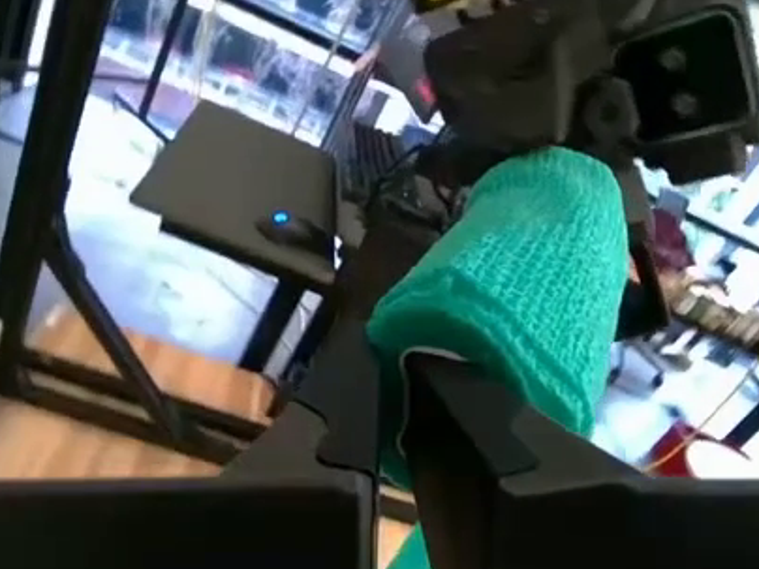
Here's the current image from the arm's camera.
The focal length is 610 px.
I need to line up with the green cloth seen at (506, 299). How far sideways? (in centimetres)

Right: 1.6 centimetres.

Estimate the camera's range to the green cloth seen at (506, 299). (in centimetres)

Approx. 9.5 centimetres.

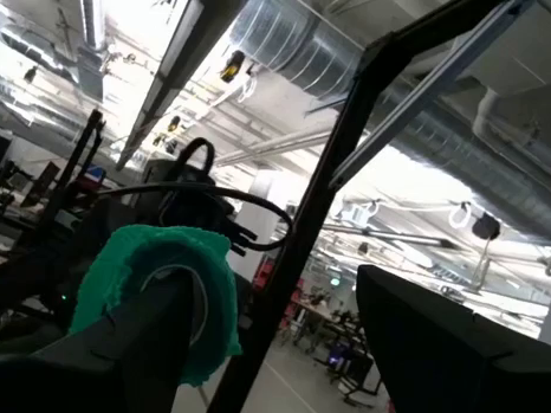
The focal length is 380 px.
I need to line up with the green fabric seen at (135, 253). How far sideways? (in centimetres)

Left: 3.6 centimetres.

Estimate the camera's range to the green fabric seen at (135, 253). (in centimetres)

Approx. 9.9 centimetres.

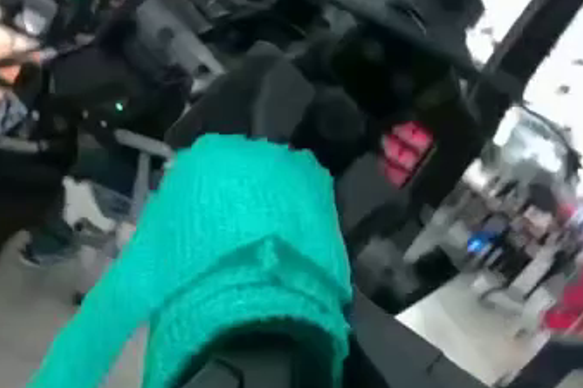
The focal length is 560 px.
I need to line up with the green fabric seen at (230, 262). How far sideways? (in centimetres)

Left: 1.3 centimetres.

Estimate the camera's range to the green fabric seen at (230, 262). (in centimetres)

Approx. 8.5 centimetres.

